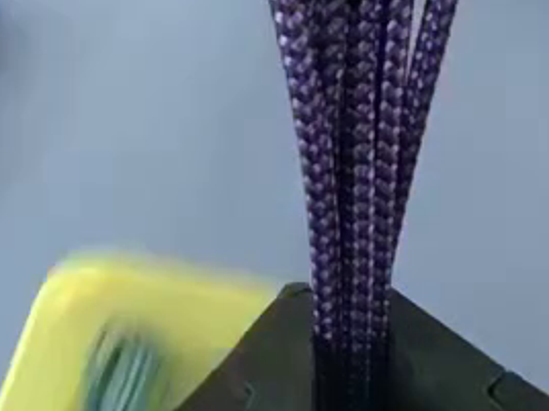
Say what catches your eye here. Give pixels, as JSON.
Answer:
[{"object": "purple cable", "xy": [349, 70]}]

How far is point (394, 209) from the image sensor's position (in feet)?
0.292

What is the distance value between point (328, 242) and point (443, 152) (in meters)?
0.295

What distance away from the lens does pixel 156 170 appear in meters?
0.349

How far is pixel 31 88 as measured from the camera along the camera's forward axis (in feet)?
1.214

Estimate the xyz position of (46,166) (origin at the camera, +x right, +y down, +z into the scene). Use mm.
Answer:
(-119, -20, 345)

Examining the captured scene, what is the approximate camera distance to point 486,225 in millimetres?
348

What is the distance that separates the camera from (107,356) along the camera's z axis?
28.2cm

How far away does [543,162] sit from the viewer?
0.371 metres

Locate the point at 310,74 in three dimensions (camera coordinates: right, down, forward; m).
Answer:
(0.005, -0.017, 0.085)

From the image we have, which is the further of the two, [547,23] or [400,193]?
[547,23]

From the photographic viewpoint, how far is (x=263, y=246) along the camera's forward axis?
1.088 feet

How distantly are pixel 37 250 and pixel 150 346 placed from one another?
0.081 meters

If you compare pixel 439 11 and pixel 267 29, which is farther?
pixel 267 29

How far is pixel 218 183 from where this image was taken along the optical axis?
1.143ft

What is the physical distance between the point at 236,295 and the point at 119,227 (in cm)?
10.4

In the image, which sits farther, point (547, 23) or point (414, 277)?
point (547, 23)

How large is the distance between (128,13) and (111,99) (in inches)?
2.65
